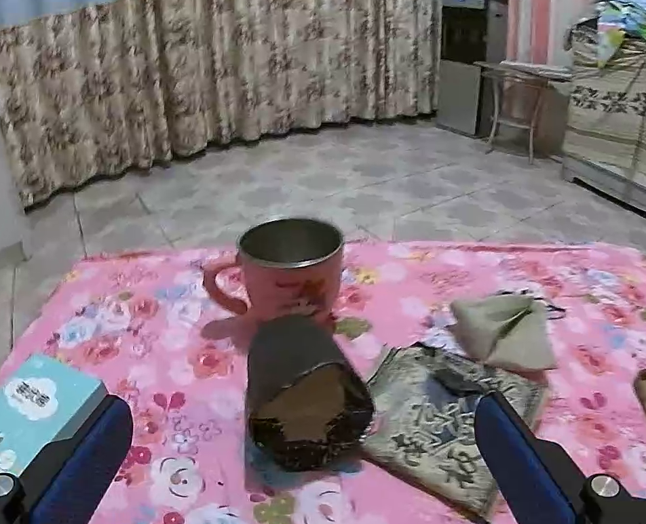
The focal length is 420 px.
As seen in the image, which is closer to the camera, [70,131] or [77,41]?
[77,41]

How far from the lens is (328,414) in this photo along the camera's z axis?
218mm

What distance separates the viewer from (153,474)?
211 mm

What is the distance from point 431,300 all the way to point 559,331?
0.119m

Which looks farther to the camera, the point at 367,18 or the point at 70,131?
the point at 367,18

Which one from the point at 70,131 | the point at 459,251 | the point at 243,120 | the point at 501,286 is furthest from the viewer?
the point at 243,120

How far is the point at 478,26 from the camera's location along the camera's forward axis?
89.63 inches

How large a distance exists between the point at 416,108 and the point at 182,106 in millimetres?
1665

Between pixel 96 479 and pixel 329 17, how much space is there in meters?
2.664

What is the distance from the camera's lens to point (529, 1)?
2120 millimetres

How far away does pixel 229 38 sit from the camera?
2.003 m

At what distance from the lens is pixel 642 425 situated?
0.734 feet

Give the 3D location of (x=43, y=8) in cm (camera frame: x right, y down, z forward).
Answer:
(-127.8, -121.6, 136.6)

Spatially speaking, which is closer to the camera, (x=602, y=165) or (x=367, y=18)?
(x=602, y=165)

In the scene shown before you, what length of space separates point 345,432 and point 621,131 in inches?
84.60

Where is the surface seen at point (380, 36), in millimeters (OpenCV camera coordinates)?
(388, -1473, 2453)

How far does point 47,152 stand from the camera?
1.708m

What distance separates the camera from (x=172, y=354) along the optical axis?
0.982 ft

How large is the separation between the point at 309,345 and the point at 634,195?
2171mm

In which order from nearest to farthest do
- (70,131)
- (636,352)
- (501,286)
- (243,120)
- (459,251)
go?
(636,352) → (501,286) → (459,251) → (70,131) → (243,120)

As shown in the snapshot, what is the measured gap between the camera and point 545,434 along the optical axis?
231mm

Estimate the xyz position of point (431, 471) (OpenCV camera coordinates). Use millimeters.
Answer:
(61, 115, 206)

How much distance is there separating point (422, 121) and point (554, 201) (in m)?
1.432
